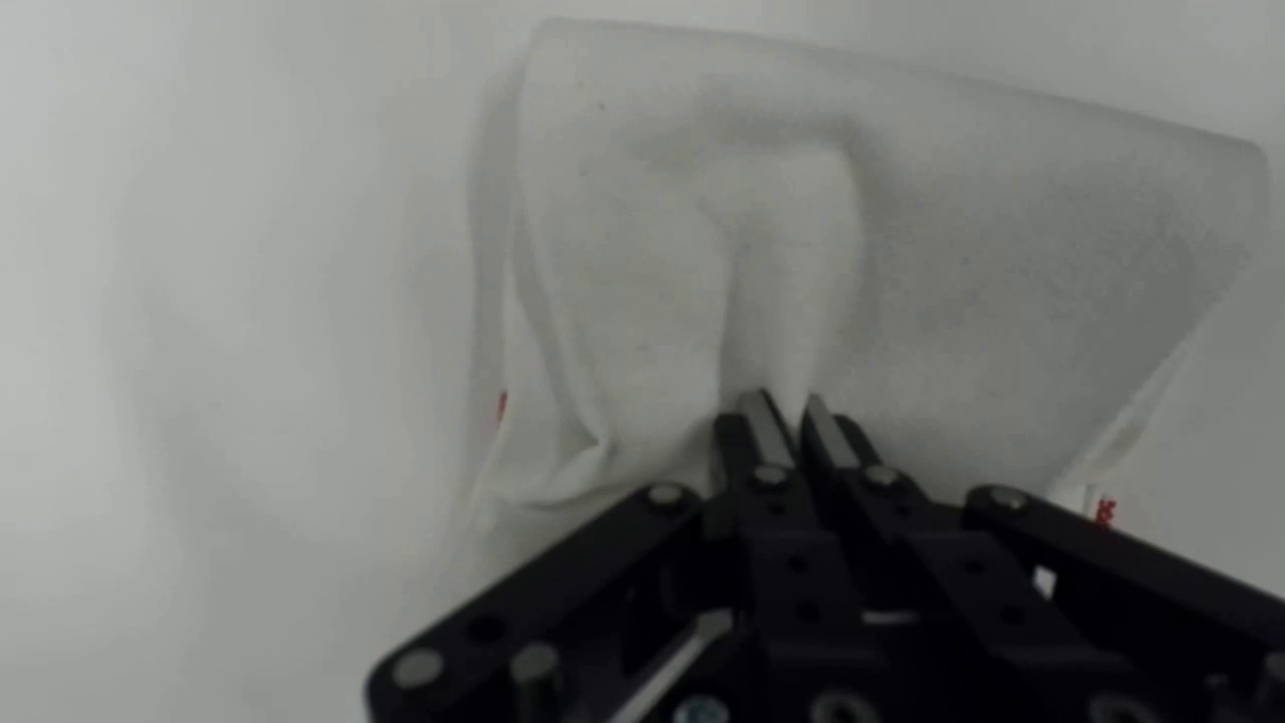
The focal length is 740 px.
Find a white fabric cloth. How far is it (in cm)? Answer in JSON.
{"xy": [926, 244], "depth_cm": 15.5}
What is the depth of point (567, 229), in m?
0.16
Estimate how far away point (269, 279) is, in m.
0.18
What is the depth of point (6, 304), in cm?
19.2
